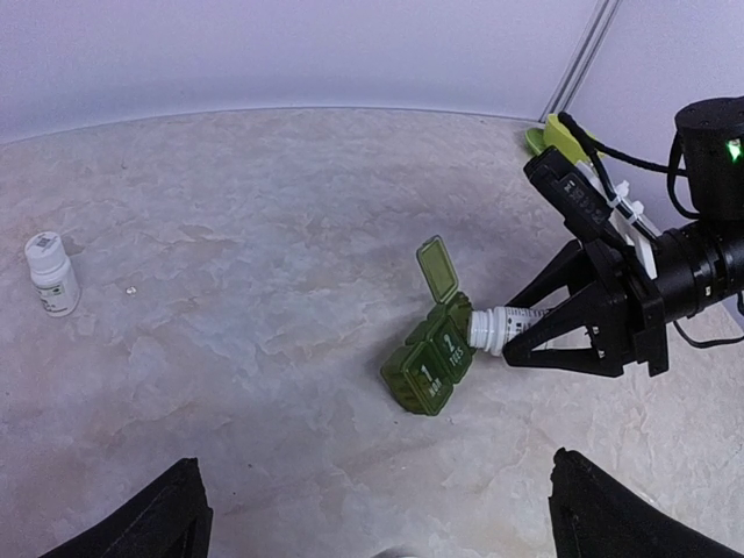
Counting only the direction the gripper points, the white pill bottle near [502, 329] is ahead of the jaw tips by 6.1 in.
Compared with the jaws, the containers near [433, 360] are off to the right.
The forward distance from the fingertips along the approach axis to the containers near [433, 360] is 5.1 in.
Centering the tool tip on the white pill bottle near [502, 329] calls for a sideways translation of 3.3 in right.
